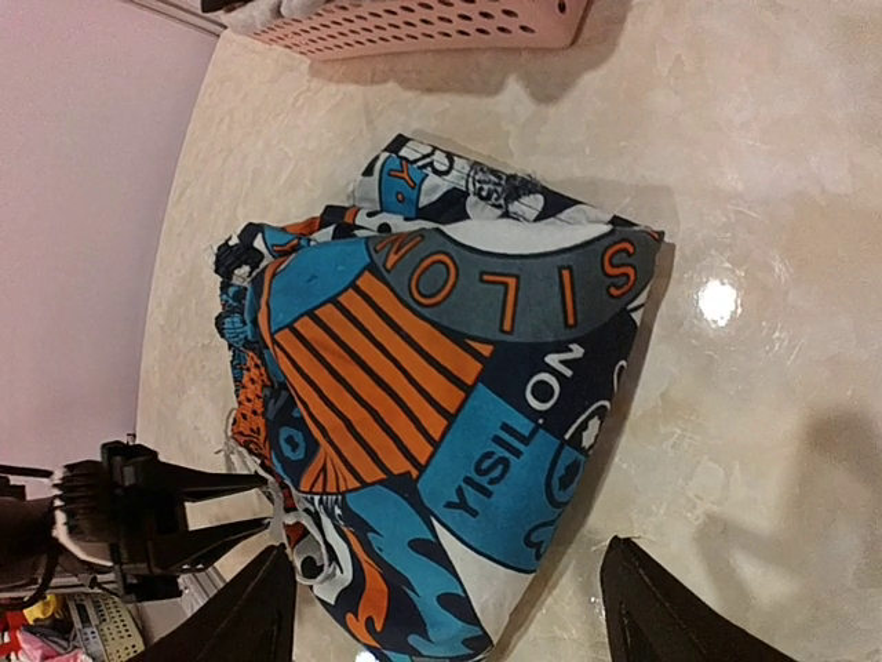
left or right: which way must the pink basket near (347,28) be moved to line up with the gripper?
Right
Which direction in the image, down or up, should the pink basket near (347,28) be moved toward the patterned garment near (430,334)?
Down
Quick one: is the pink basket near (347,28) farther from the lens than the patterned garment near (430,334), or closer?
Farther
